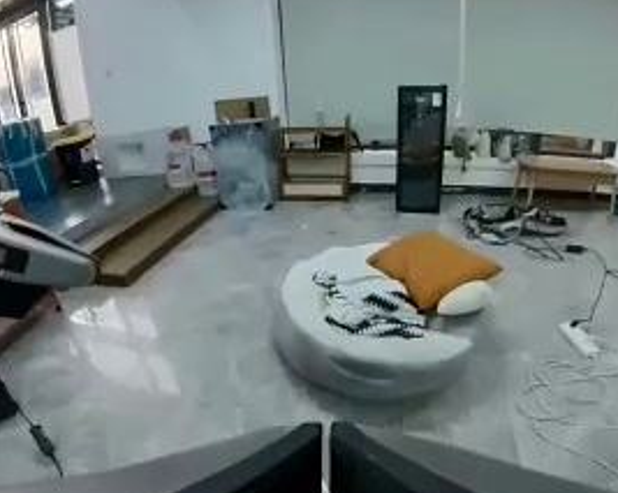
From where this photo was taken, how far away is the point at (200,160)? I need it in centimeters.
The depth is 341.5 cm.
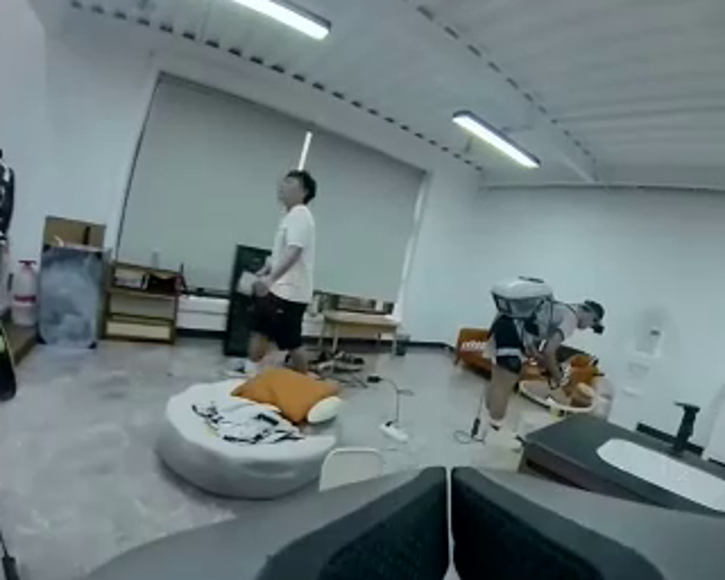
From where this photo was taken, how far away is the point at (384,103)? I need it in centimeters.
The depth is 367.9 cm.
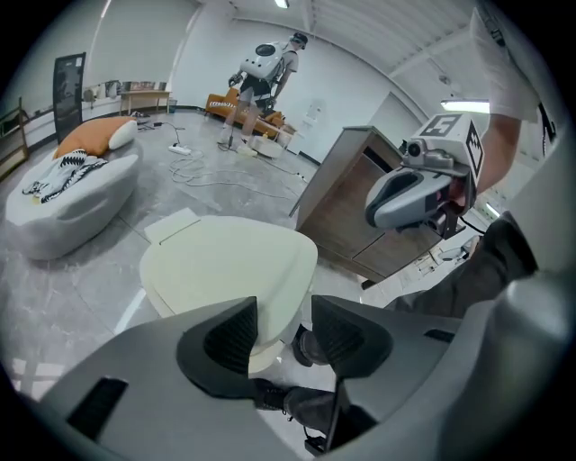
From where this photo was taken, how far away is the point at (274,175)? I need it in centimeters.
The depth is 155.6 cm.
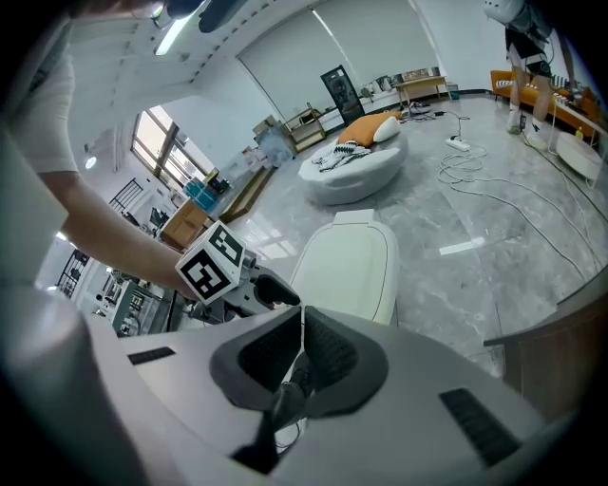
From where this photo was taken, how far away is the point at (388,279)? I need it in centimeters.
The depth is 22.1 cm.
